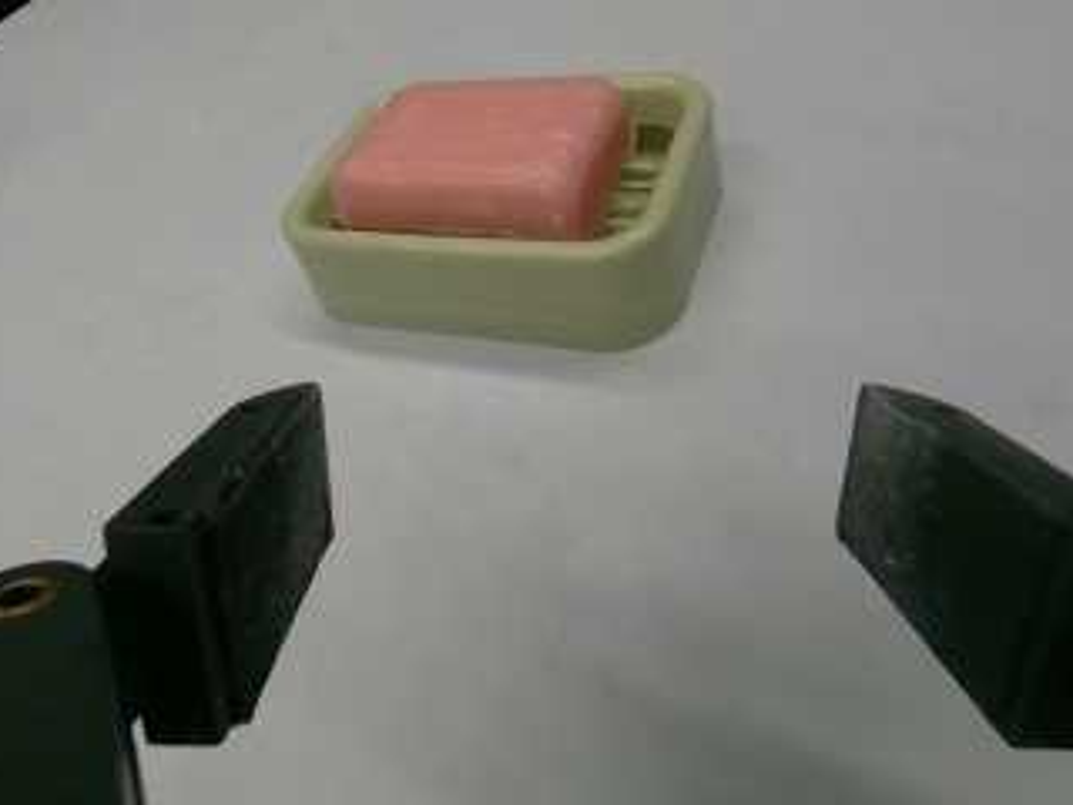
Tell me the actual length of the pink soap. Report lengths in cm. 7.9cm
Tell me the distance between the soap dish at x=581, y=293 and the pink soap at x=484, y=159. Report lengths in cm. 4.6cm
